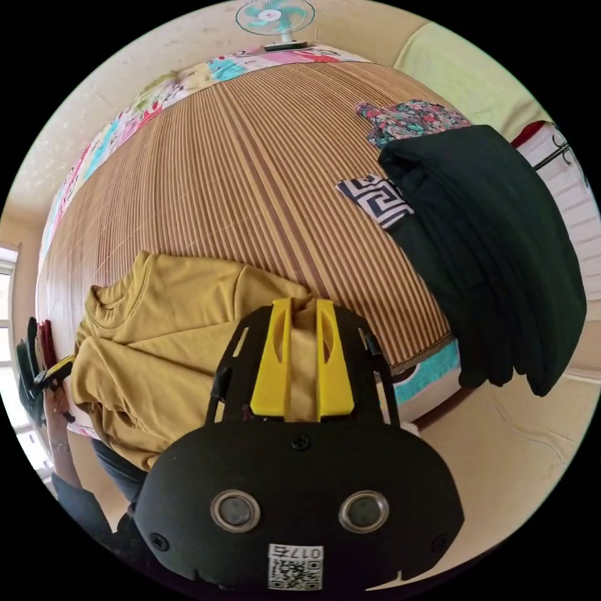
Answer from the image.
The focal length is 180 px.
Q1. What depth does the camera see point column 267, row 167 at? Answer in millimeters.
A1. Around 232 millimeters.

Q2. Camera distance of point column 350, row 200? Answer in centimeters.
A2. Roughly 22.1 centimeters.

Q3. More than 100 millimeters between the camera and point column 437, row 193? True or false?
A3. True

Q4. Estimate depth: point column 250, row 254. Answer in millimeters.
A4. It's roughly 217 millimeters from the lens.

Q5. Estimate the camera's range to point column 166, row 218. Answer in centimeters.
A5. Point column 166, row 218 sits about 23.2 centimeters away.

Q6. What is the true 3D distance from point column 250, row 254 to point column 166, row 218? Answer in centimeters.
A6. Roughly 19.1 centimeters.

